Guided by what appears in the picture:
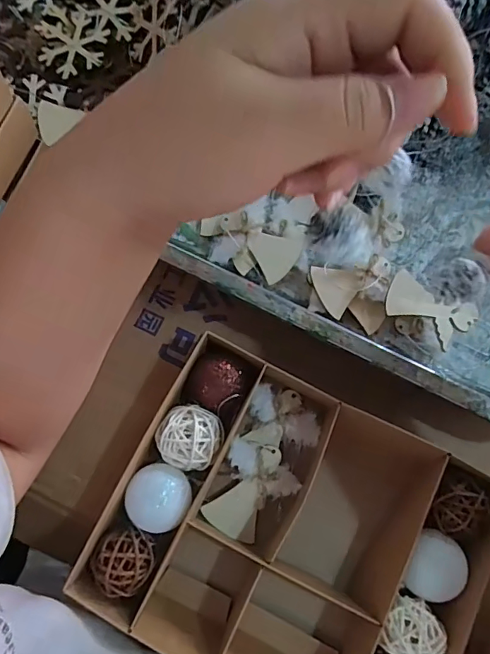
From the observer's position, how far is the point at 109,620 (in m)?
0.264

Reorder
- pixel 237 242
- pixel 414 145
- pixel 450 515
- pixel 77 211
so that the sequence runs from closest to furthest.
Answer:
1. pixel 77 211
2. pixel 450 515
3. pixel 237 242
4. pixel 414 145

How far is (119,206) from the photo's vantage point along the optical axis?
0.168 metres

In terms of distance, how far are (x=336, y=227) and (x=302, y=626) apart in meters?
0.244

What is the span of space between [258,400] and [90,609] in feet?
0.496

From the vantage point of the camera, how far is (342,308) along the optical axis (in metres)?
0.326

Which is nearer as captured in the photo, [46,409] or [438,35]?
[438,35]

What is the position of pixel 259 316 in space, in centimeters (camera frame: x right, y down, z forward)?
(1.0, -0.8, 33.8)

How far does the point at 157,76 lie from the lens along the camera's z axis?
0.145 metres

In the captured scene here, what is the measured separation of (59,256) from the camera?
0.189 meters

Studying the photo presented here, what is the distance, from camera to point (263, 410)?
1.037 ft

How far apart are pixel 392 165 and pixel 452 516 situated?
0.197m

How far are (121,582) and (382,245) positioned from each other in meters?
0.269

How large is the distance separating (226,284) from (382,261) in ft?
0.387

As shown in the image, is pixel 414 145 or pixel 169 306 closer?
pixel 169 306

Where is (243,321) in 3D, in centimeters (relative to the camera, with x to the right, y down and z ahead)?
(-0.1, -0.4, 33.8)

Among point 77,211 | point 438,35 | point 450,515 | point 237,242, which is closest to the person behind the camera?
point 438,35

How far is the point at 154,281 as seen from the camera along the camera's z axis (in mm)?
346

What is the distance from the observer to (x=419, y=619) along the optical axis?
0.265 metres

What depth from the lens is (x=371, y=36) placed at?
0.135 meters

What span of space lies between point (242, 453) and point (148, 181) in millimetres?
195

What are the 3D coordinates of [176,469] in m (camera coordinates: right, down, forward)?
(-0.041, 0.086, 0.290)

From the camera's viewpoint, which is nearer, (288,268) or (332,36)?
(332,36)
